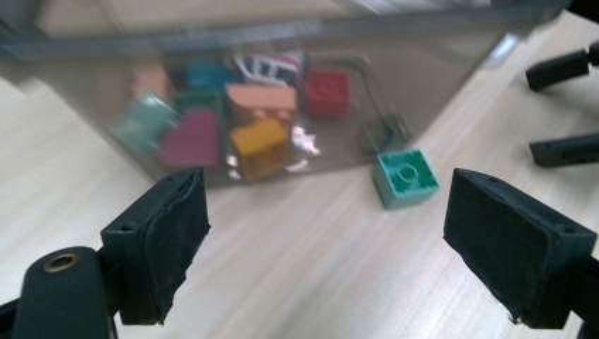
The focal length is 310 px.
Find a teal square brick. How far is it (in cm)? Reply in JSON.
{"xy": [406, 181], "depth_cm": 20.1}
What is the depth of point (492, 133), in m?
0.253
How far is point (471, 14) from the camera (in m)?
0.110
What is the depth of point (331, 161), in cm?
21.2
